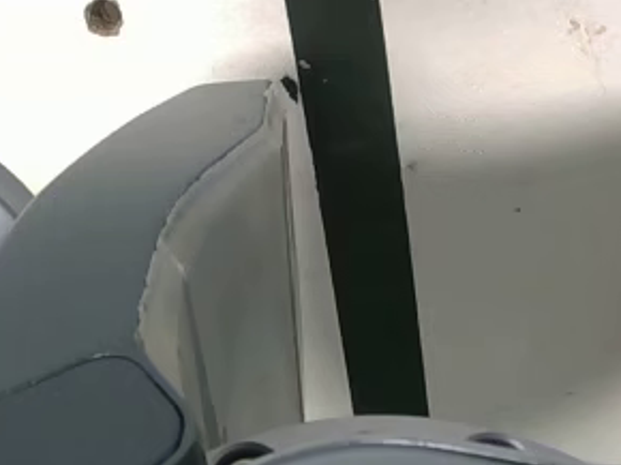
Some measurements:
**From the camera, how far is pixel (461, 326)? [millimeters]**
216 millimetres

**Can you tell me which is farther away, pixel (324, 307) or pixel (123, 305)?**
pixel (324, 307)

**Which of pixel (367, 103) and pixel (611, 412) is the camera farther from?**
pixel (611, 412)

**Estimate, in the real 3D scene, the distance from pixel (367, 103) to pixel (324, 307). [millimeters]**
56 millimetres

